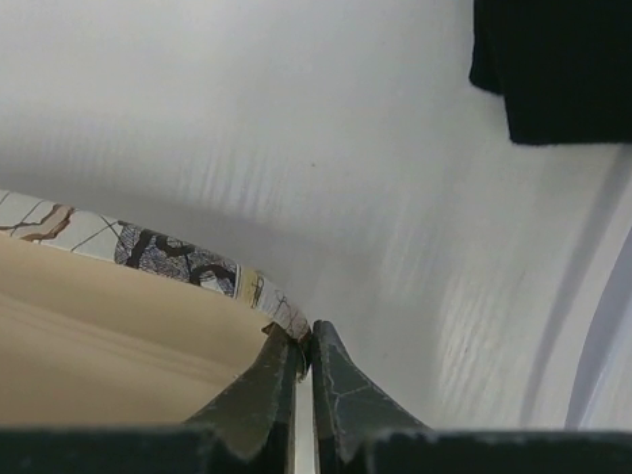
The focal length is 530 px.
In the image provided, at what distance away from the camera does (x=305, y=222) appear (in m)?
0.173

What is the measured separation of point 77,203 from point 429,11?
0.434 feet

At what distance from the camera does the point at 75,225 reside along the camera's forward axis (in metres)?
0.126

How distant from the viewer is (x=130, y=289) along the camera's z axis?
15.3 centimetres

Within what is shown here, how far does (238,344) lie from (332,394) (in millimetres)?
65

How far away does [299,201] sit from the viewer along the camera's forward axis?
173 mm

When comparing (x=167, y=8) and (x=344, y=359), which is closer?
(x=344, y=359)

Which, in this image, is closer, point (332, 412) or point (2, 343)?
point (332, 412)

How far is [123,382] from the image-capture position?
0.532 ft

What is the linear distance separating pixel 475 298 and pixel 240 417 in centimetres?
10.6

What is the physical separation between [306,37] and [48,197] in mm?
105

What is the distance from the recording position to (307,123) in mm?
172

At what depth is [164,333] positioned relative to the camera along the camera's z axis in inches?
6.25

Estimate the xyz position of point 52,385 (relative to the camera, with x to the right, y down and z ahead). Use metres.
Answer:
(-0.084, 0.047, 0.163)

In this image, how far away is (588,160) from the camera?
16.0 cm

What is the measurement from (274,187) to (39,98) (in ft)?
0.291

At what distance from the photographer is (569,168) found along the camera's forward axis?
16.1cm

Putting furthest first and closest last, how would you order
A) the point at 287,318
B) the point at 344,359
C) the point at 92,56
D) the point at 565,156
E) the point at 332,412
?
the point at 92,56 → the point at 565,156 → the point at 287,318 → the point at 344,359 → the point at 332,412

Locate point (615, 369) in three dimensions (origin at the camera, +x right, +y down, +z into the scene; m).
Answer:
(0.092, 0.041, 0.160)

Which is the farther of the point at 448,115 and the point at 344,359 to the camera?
the point at 448,115

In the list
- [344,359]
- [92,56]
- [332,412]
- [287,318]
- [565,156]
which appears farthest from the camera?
[92,56]

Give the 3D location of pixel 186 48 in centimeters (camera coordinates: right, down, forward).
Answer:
(-4.3, -6.2, 17.7)

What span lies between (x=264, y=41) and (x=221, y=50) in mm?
15
